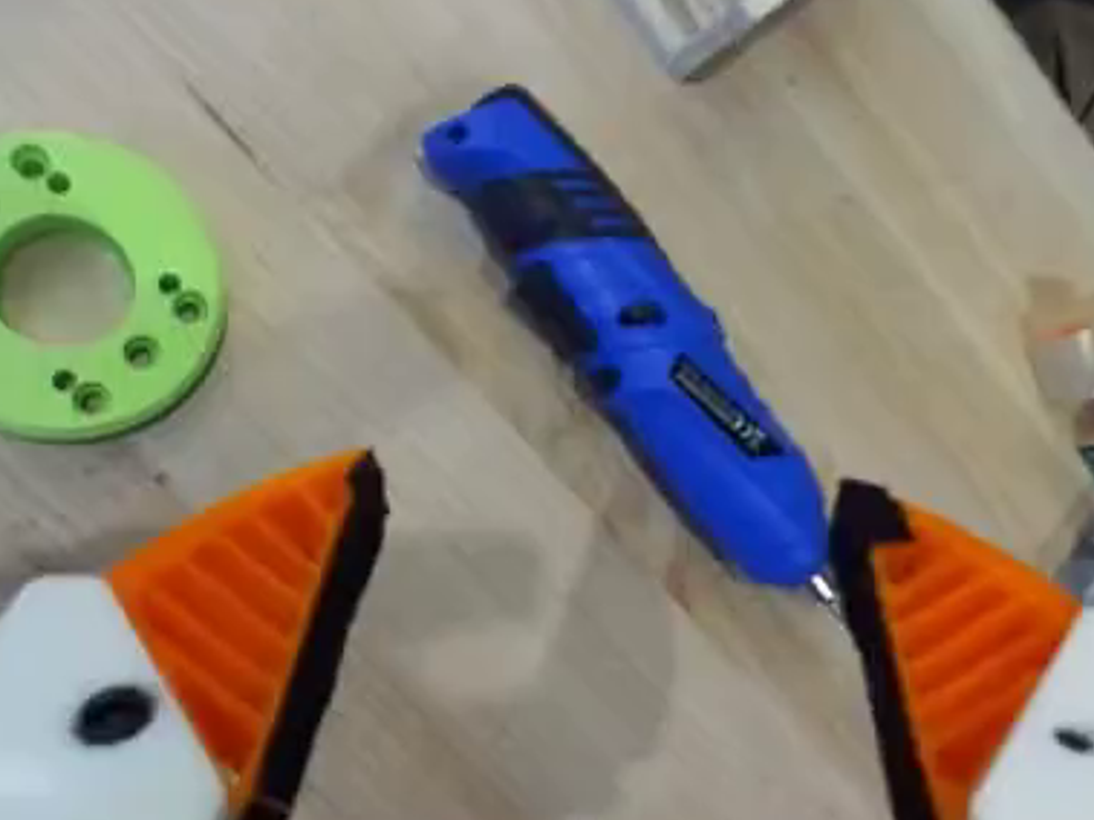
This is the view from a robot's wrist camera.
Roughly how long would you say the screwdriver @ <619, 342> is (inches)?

~7.9 inches

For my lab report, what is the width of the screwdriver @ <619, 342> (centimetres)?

~4.8 centimetres

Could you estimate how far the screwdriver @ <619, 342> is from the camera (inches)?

~13.8 inches

